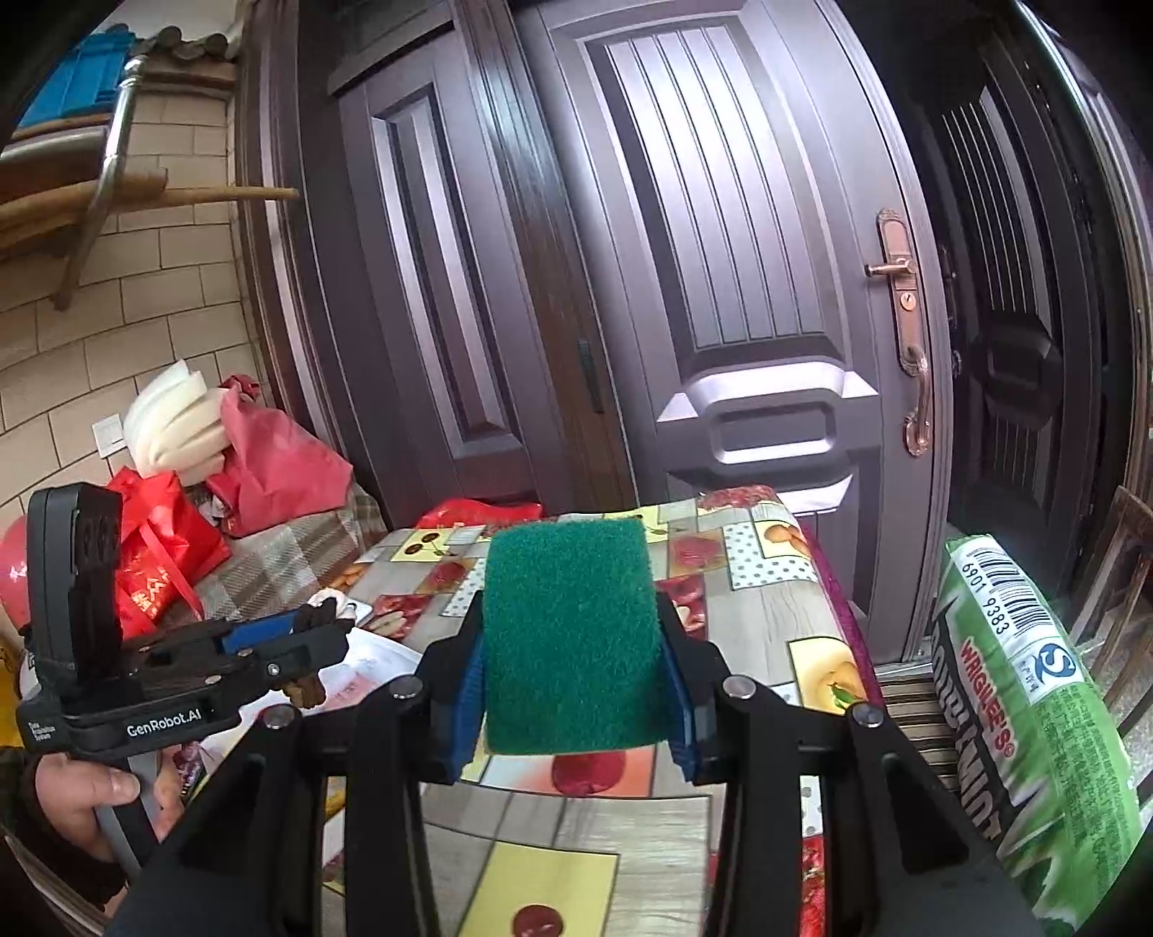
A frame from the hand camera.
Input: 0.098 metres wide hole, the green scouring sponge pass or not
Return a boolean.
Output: true
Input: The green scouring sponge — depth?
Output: about 0.088 metres
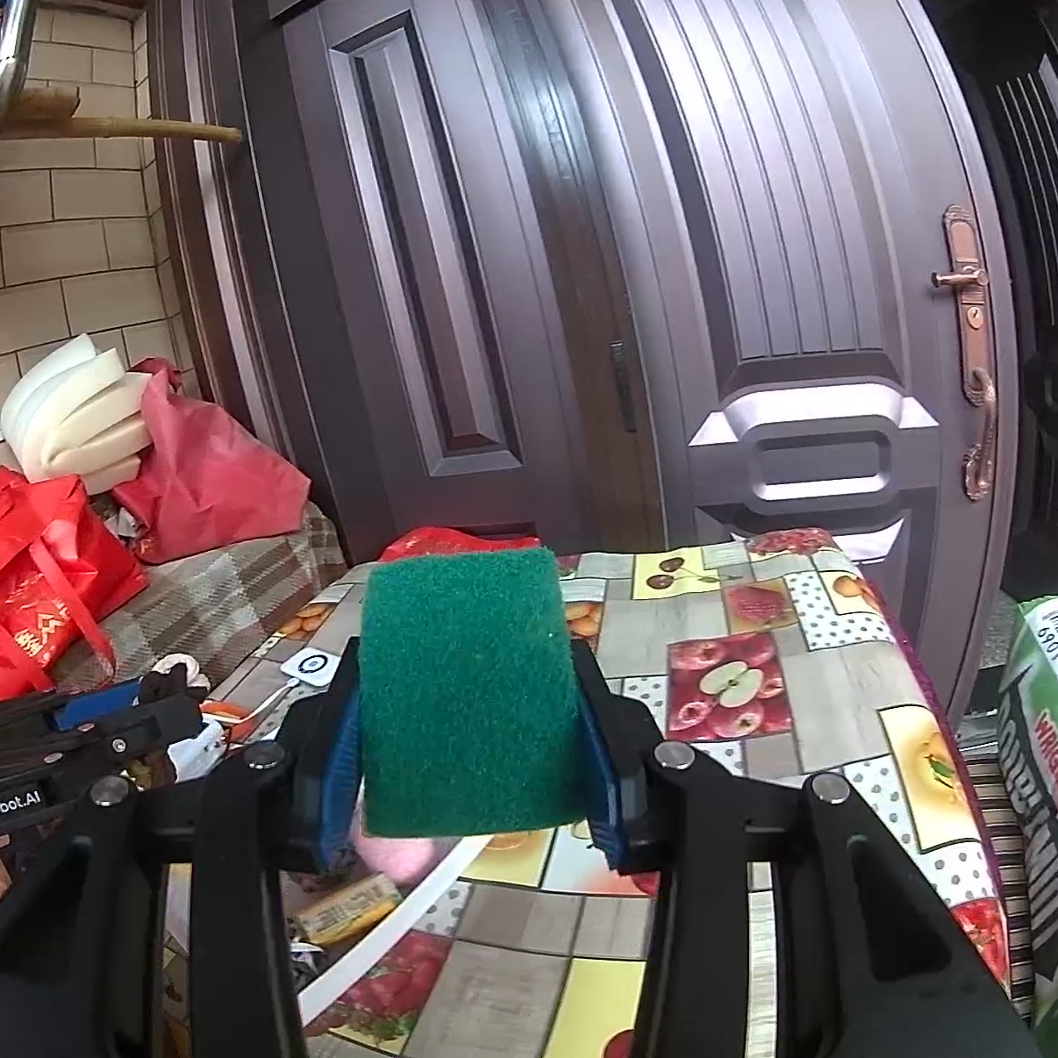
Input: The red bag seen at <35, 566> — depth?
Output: about 0.543 metres
